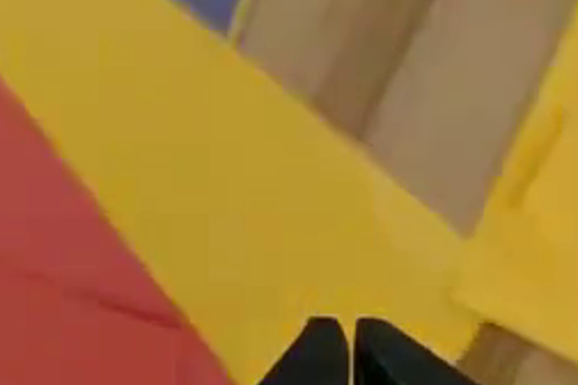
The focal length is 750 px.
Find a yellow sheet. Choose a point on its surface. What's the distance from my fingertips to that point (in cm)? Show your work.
Where the fingertips would meet: pixel (356, 359), depth ≈ 11.0 cm
Yellow sheet: pixel (274, 232), depth ≈ 26.0 cm
Forward = object depth − fingertip depth = 26.0 − 11.0 = 15.0 cm
Right of the fingertips ≈ -1.5 cm
Down from the fingertips ≈ -1.8 cm
Total distance = √(forward² + right² + down²) = √(15.0² + (-1.5)² + (-1.8)²) = 15.2 cm
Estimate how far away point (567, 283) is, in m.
0.288
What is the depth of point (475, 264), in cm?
27.9
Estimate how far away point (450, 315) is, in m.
0.278
